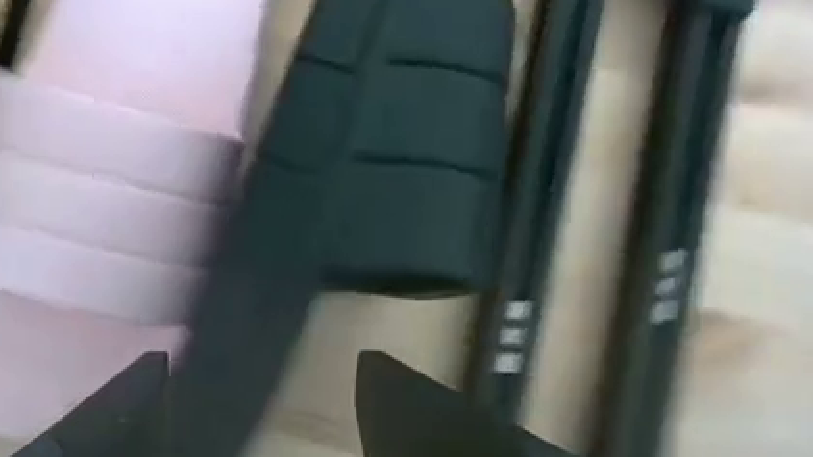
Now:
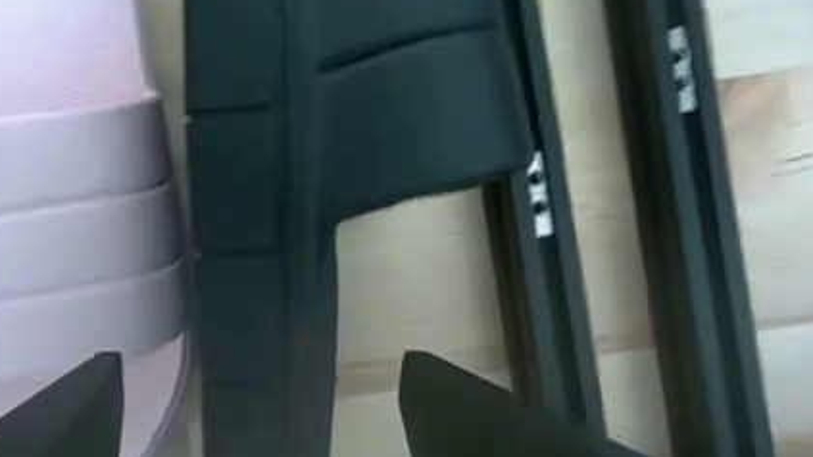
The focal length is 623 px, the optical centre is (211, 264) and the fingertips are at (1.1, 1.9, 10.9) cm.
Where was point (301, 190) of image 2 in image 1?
[309, 243]
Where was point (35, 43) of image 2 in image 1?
[169, 65]
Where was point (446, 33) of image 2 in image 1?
[450, 167]
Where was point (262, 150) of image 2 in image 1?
[296, 203]
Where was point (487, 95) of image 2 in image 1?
[464, 220]
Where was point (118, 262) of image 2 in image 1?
[164, 248]
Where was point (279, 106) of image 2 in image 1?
[320, 173]
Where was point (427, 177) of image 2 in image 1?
[400, 263]
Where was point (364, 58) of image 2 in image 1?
[386, 163]
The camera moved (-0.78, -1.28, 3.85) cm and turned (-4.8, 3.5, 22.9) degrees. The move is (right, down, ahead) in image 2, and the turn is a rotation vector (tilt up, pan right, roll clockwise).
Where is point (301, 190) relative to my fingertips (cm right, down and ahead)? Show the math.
In image 1: (309, 243)
Lens distortion: small
Without the rotation = (309, 243) rotated by (4.8, -3.5, -22.9) degrees = (246, 163)
Parallax in x = 246 - 301 = -55 px
Pixels from centre = 246 - 211 = 35 px
Depth = (focal length × move right - pixels from centre × move ahead) / parallax = (623 × (-0.78) - 35 × 3.85) / (-55) = (-485.94 - 134.75) / (-55) = -620.69 / (-55) = 11.3 cm
Right of the camera = (x - centre x) × depth / focal length = (301 - 211) × 11.3 / 623 = 1.6 cm
Down from the camera = (y - centre y) × depth / focal length = (190 - 264) × 11.3 / 623 = -1.3 cm
Offset = (right, down, depth) - fingertips = (1.6, -1.3, 11.3) - (1.1, 1.9, 10.9) = (0.5, -3.2, 0.4) cm
Between the fingers? no
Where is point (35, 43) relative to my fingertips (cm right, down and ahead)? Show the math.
In image 1: (169, 65)
Lens distortion: small
Without the rotation = (169, 65) rotated by (4.8, -3.5, -22.9) degrees = (42, 46)
Parallax in x = 42 - 35 = 7 px, too small to triangulate
Estimated depth ≈ 19.0 cm
Right of the camera = (x - centre x) × depth / focal length = (35 - 211) × 19.0 / 623 = -5.4 cm
Down from the camera = (y - centre y) × depth / focal length = (43 - 264) × 19.0 / 623 = -6.7 cm
Offset = (right, down, depth) - fingertips = (-5.4, -6.7, 19.0) - (1.1, 1.9, 10.9) = (-6.5, -8.6, 8.1) cm
Between the fingers? no
